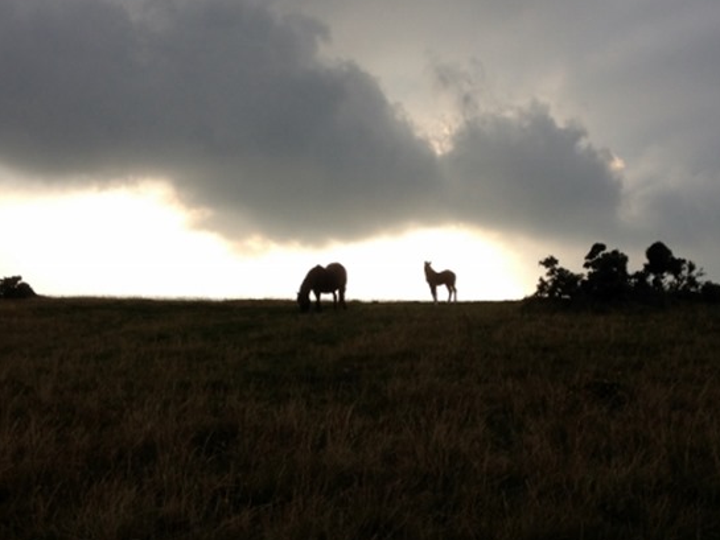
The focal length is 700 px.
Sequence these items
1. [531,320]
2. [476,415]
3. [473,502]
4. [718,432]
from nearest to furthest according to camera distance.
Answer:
[473,502]
[718,432]
[476,415]
[531,320]

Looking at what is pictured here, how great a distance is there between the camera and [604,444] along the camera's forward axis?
7797 mm

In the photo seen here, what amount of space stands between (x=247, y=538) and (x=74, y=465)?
295cm

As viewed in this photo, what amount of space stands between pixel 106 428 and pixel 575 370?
7.85 metres

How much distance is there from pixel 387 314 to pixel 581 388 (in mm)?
14630

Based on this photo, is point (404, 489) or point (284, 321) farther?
point (284, 321)

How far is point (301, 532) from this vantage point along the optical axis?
554 centimetres

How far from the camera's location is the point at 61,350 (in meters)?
17.4

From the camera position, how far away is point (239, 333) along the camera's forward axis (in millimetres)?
20894

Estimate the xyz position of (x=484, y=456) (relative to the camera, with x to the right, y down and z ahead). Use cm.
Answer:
(133, 199, 733)

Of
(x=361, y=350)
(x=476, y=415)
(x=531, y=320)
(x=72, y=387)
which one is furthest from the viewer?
(x=531, y=320)

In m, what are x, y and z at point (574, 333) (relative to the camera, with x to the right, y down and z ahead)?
(5.33, 1.58, 17.03)

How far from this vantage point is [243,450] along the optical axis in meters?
7.92

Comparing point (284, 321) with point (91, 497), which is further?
point (284, 321)

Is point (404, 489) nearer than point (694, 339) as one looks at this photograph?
Yes

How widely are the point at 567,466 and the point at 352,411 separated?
11.2 ft

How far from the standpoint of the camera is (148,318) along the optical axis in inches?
1068

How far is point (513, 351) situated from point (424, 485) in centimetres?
824

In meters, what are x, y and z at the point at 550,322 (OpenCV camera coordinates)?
(5.55, 1.55, 19.99)

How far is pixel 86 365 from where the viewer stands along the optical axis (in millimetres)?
14577

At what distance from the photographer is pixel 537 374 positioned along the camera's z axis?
476 inches

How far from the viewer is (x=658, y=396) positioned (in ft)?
31.9

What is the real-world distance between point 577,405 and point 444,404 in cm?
189
